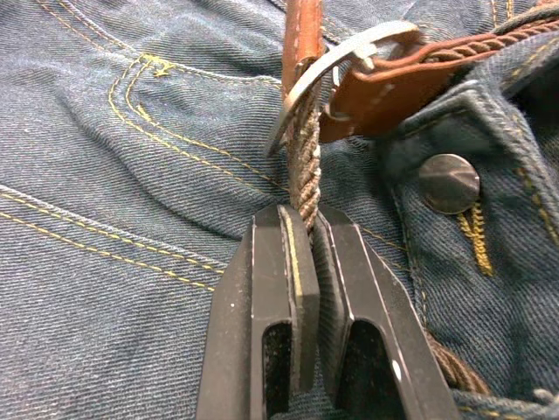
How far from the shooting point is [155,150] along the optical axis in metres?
0.12

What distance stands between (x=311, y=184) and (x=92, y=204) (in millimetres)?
82

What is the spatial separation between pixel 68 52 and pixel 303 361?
173 mm

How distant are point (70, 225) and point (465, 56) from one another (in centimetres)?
12.5

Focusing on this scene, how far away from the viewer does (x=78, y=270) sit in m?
0.11

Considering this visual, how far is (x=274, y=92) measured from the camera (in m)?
0.13

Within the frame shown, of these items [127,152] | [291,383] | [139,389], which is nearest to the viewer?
[291,383]

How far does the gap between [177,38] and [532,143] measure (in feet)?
0.48

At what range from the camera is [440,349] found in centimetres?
8.3

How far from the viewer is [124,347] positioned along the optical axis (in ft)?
0.31

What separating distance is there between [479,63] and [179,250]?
0.10 metres

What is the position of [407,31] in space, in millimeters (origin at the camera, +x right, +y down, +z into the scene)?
(27, -37, 73)

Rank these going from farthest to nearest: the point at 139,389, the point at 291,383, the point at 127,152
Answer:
the point at 127,152 → the point at 139,389 → the point at 291,383

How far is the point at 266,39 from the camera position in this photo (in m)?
0.16

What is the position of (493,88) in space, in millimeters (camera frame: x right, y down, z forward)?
(50, -27, 81)

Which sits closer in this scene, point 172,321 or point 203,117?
point 172,321

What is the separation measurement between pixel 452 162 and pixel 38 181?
0.14m

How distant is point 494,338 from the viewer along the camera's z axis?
0.08 meters

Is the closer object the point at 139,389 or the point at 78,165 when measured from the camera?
the point at 139,389

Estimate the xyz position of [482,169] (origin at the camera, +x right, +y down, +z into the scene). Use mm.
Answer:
(49, -9, 83)

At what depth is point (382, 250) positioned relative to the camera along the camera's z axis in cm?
10.5

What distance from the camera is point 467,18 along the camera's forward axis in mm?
136
